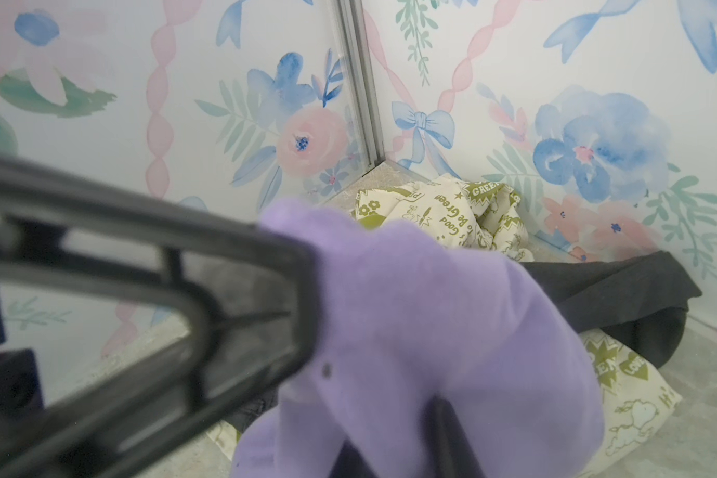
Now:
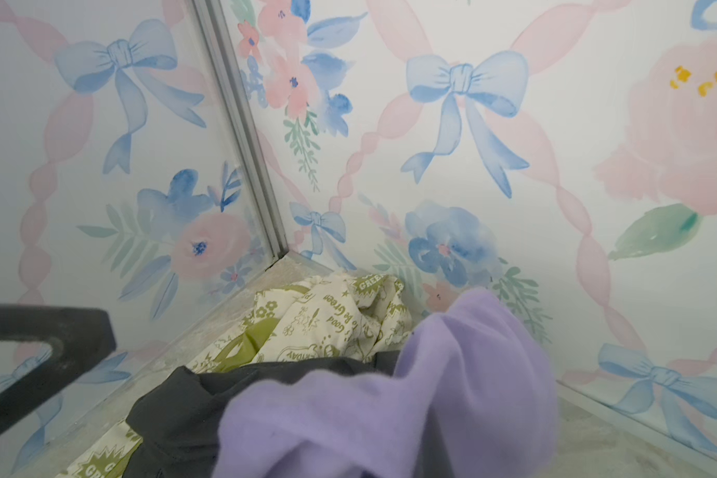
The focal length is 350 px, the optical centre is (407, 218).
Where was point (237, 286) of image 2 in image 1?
[334, 190]
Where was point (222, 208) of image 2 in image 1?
[324, 103]
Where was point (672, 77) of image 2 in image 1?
out of view
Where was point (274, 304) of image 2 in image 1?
[376, 203]
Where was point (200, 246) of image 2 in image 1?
[303, 141]
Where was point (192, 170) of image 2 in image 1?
[297, 55]
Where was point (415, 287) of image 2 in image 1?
[532, 202]
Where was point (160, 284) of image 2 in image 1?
[267, 175]
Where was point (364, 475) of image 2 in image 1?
on the gripper
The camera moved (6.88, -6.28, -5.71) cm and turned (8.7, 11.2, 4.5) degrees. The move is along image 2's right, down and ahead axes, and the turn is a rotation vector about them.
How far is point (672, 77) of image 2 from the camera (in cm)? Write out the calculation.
Match in image 1: out of view, so can't triangulate
Estimated depth: about 28.9 cm
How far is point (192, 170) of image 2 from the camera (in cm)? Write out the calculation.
Match in image 1: (297, 55)
Lens distortion: small, but non-square pixels can throw off triangulation
Estimated depth: about 57.9 cm
